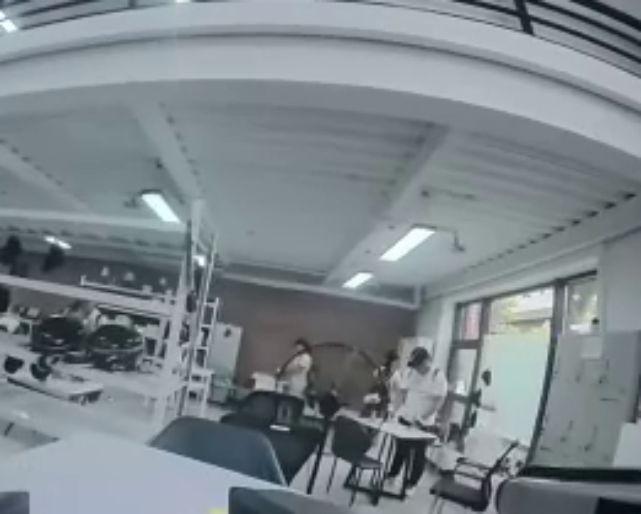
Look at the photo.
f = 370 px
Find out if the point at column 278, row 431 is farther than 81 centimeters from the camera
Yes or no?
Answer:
Yes.
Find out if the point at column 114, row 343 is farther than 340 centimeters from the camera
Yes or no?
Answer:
No.
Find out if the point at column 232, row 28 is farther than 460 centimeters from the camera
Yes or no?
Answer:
No.
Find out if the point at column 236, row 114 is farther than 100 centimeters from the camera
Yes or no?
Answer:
Yes.
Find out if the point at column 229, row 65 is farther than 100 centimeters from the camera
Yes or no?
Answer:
Yes.
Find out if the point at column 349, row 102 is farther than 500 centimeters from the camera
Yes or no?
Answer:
No.
